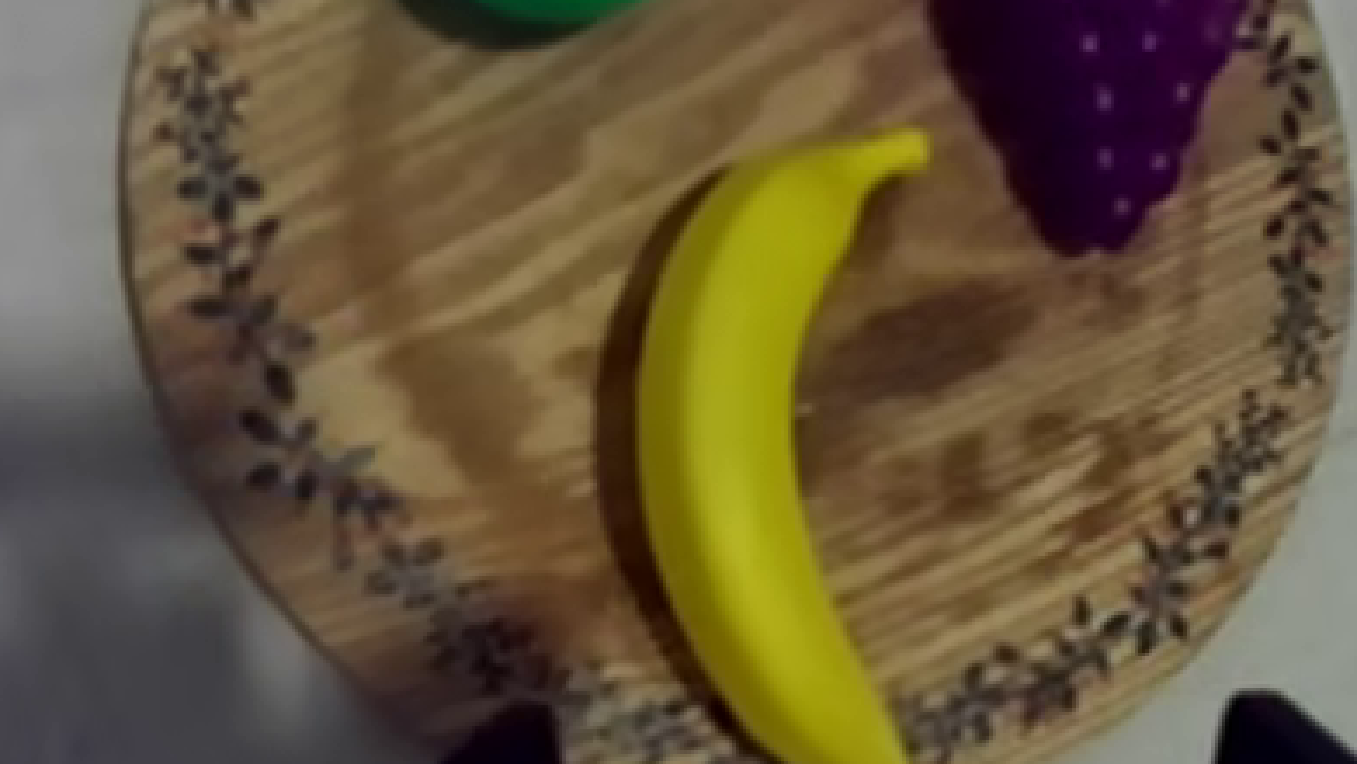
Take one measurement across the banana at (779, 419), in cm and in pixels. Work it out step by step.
Physical size ≈ 13.2 cm
Endpoints: (768, 748), (788, 155)
Size in pixels = sqrt((788 - 768)^2 + (748 - 155)^2) = 593 px
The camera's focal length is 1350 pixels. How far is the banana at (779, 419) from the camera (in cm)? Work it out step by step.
Distance from the camera = focal length * physical size / size in pixels = 1350 * 13.2 / 593 = 30.1 cm
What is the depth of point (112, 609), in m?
0.266
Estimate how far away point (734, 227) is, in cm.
28.6
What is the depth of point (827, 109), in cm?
32.7
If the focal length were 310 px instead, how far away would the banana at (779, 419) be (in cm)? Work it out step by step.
Distance from the camera = focal length * physical size / size in pixels = 310 * 13.2 / 593 = 6.9 cm
